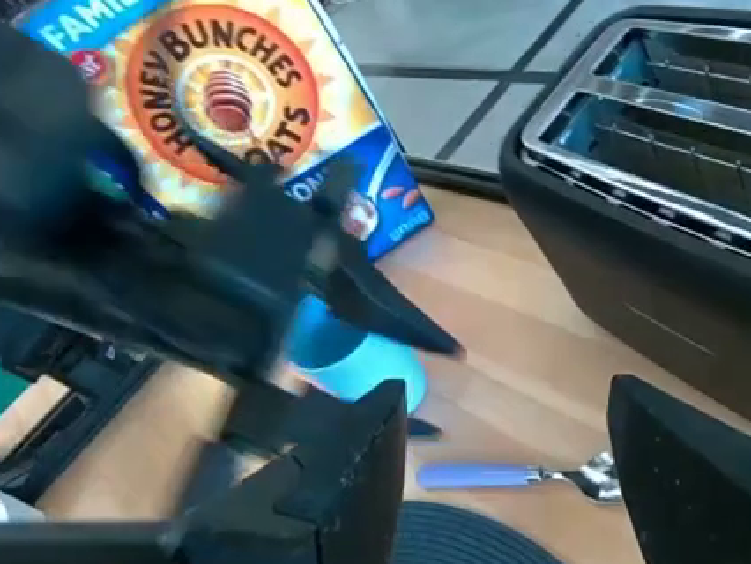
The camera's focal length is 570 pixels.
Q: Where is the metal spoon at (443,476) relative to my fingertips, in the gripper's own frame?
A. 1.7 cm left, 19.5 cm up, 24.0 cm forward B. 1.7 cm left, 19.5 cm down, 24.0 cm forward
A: B
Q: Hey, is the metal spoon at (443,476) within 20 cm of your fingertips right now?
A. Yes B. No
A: B
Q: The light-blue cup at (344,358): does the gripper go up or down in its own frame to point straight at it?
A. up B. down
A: B
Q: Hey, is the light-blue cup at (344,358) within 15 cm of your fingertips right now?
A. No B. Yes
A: A
